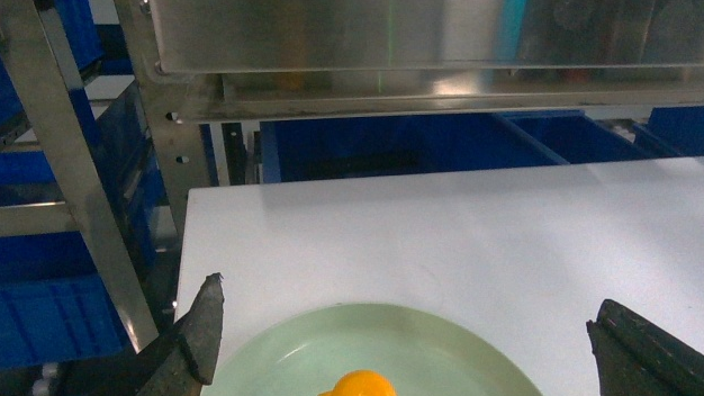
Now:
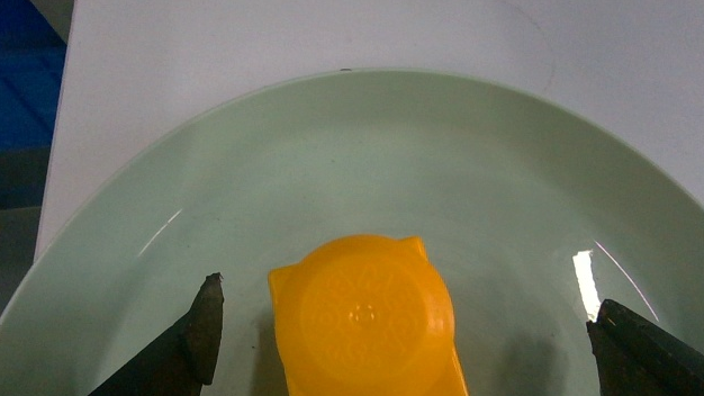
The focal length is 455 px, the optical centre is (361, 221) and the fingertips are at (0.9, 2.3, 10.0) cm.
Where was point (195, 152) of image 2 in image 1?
[264, 347]
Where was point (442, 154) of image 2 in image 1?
[391, 345]
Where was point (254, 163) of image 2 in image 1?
[293, 353]
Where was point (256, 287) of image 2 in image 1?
out of view
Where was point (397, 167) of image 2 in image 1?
[368, 352]
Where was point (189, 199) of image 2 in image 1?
[258, 373]
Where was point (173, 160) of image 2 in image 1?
[254, 351]
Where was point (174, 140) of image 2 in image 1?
[258, 340]
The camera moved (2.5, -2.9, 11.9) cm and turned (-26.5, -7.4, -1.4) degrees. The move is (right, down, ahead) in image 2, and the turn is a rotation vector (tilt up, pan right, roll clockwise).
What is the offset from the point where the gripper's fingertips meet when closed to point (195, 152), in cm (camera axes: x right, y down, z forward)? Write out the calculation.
In image 1: (264, 347)
Lens distortion: small
Without the rotation = (264, 347) rotated by (26.5, 7.4, 1.4) degrees = (326, 130)
Disparity in x = 326 - 195 = 131 px
Pixels from centre = 326 - 361 = -35 px
Depth = (focal length · move right - pixels from centre · move ahead) / disparity = (455 · 2.5 - (-35) · 11.9) / 131 = (1137.5 - (-416.5)) / 131 = 1554 / 131 = 11.9 cm
Right of the camera = (x - centre x) · depth / focal length = (195 - 361) · 11.9 / 455 = -4.3 cm
Down from the camera = (y - centre y) · depth / focal length = (152 - 221) · 11.9 / 455 = -1.8 cm
From the fingertips = (right, down, depth) - fingertips = (-4.3, -1.8, 11.9) - (0.9, 2.3, 10.0) = (-5.2, -4.1, 1.9) cm
Is that point where the fingertips would close? no
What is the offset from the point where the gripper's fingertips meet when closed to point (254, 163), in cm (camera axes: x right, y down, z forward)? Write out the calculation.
In image 1: (293, 353)
Lens distortion: small
Without the rotation = (293, 353) rotated by (26.5, 7.4, 1.4) degrees = (354, 137)
Disparity in x = 354 - 254 = 100 px
Pixels from centre = 354 - 361 = -7 px
Depth = (focal length · move right - pixels from centre · move ahead) / disparity = (455 · 2.5 - (-7) · 11.9) / 100 = (1137.5 - (-83.3)) / 100 = 1220.8 / 100 = 12.2 cm
Right of the camera = (x - centre x) · depth / focal length = (254 - 361) · 12.2 / 455 = -2.9 cm
Down from the camera = (y - centre y) · depth / focal length = (163 - 221) · 12.2 / 455 = -1.6 cm
From the fingertips = (right, down, depth) - fingertips = (-2.9, -1.6, 12.2) - (0.9, 2.3, 10.0) = (-3.8, -3.9, 2.2) cm
Is that point where the fingertips would close? no
